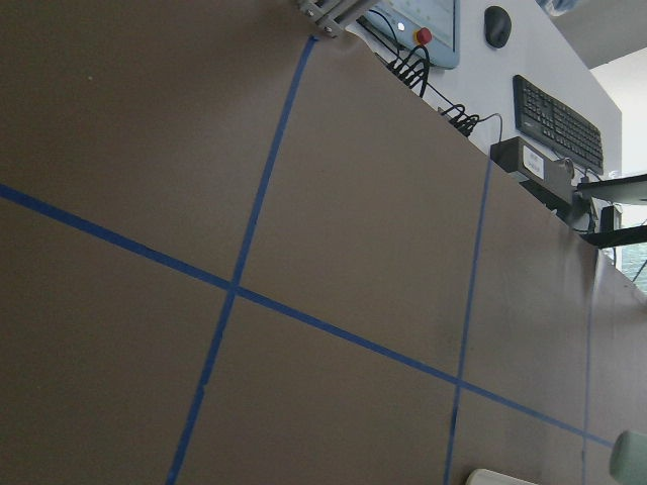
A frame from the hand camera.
[INFO] the surface at (366, 407) vs the surface at (60, 374) farther: the surface at (366, 407)
[INFO] measured distance the surface at (60, 374) to the surface at (442, 259): 52.7 cm
[INFO] dist the surface at (615, 240) to the surface at (419, 334): 74.2 cm
[INFO] depth of the surface at (442, 259): 72.2 cm
[INFO] distance camera to the surface at (419, 334): 67.0 cm
[INFO] camera depth of the surface at (442, 28): 93.5 cm
